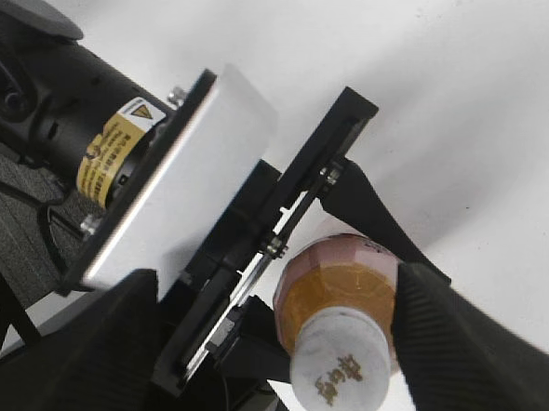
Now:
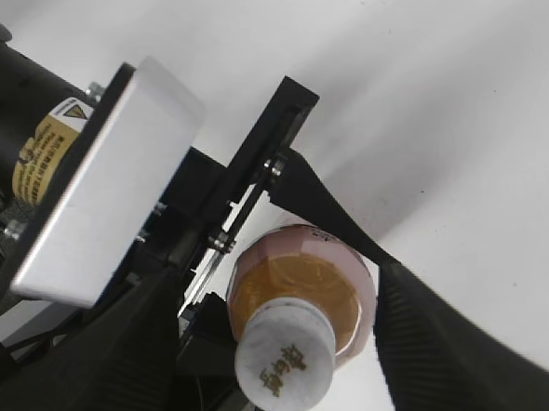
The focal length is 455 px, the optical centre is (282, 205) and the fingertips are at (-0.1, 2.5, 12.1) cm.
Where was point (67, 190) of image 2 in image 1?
[144, 189]
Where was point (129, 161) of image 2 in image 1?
[205, 165]
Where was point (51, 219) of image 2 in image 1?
[127, 217]
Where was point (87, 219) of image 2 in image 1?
[161, 219]
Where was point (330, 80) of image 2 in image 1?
[388, 86]
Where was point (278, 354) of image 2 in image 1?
[335, 364]
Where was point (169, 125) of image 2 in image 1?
[245, 132]
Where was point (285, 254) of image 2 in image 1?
[338, 263]
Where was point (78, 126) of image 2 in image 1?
[144, 126]
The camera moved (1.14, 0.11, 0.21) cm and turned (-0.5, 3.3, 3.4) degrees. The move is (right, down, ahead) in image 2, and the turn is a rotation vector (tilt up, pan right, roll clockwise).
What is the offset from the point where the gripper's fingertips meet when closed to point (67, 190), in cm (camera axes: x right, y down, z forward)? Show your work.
In image 1: (144, 189)
Lens distortion: small
With the camera's turn undone = (144, 189) rotated by (0.5, -3.3, -3.4) degrees = (114, 194)
Parallax in x = 114 − 67 = 47 px
Pixels from centre = 114 − 282 = -168 px
Depth = (focal length × move right − pixels from centre × move ahead) ÷ parallax = (455 × 1.14 − (-168) × 0.21) ÷ 47 = (518.7 − (-35.28)) ÷ 47 = 553.98 ÷ 47 = 11.8 cm
Right of the camera = (x − centre x) × depth ÷ focal length = (67 − 282) × 11.8 ÷ 455 = -5.6 cm
Down from the camera = (y − centre y) × depth ÷ focal length = (190 − 205) × 11.8 ÷ 455 = -0.4 cm
Offset = (right, down, depth) − fingertips = (-5.6, -0.4, 11.8) − (-0.1, 2.5, 12.1) = (-5.5, -2.9, -0.3) cm
Is that point where the fingertips would close? no
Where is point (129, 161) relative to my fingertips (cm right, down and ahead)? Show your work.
In image 1: (205, 165)
Lens distortion: small
With the camera's turn undone = (205, 165) rotated by (0.5, -3.3, -3.4) degrees = (175, 166)
Parallax in x = 175 − 129 = 46 px
Pixels from centre = 175 − 282 = -107 px
Depth = (focal length × move right − pixels from centre × move ahead) ÷ parallax = (455 × 1.14 − (-107) × 0.21) ÷ 46 = (518.7 − (-22.47)) ÷ 46 = 541.17 ÷ 46 = 11.8 cm
Right of the camera = (x − centre x) × depth ÷ focal length = (129 − 282) × 11.8 ÷ 455 = -4.0 cm
Down from the camera = (y − centre y) × depth ÷ focal length = (161 − 205) × 11.8 ÷ 455 = -1.1 cm
Offset = (right, down, depth) − fingertips = (-4.0, -1.1, 11.8) − (-0.1, 2.5, 12.1) = (-3.9, -3.6, -0.3) cm
Is that point where the fingertips would close? no
